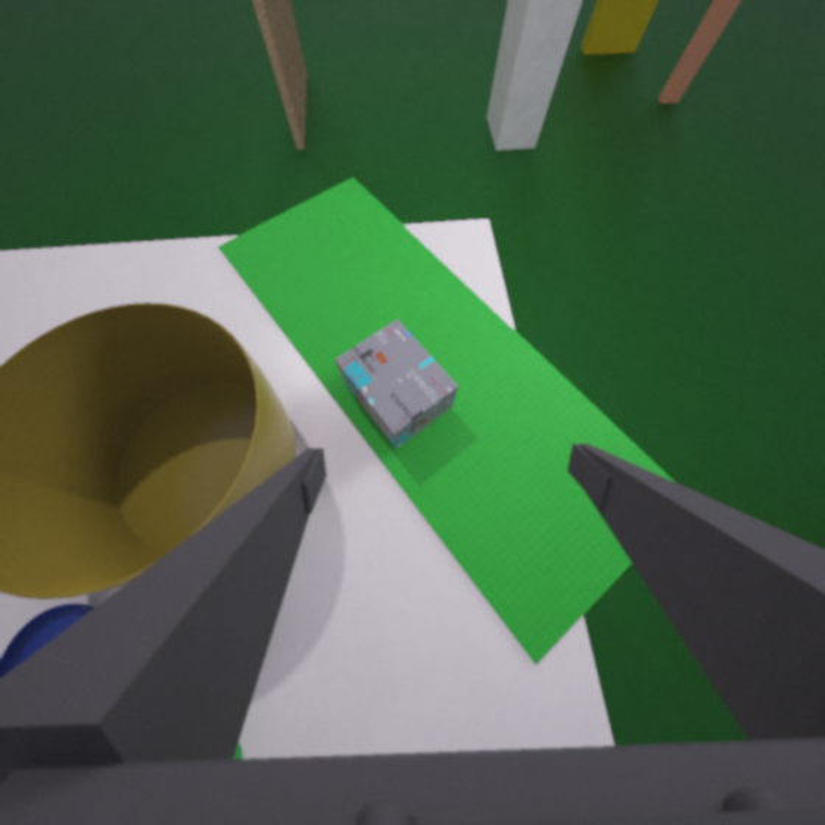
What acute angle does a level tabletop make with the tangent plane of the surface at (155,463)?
0°
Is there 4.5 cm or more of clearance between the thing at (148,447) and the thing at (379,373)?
yes
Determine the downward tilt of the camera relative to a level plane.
70°
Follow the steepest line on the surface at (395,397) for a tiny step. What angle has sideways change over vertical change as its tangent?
90°
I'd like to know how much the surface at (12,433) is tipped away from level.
87°
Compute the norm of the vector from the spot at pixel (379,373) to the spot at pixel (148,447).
28.1 cm
